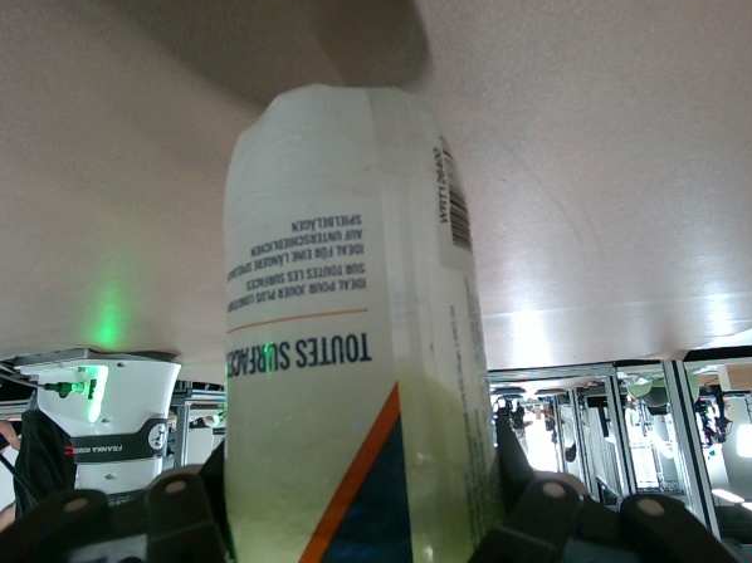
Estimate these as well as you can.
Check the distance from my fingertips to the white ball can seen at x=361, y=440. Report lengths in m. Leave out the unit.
0.063
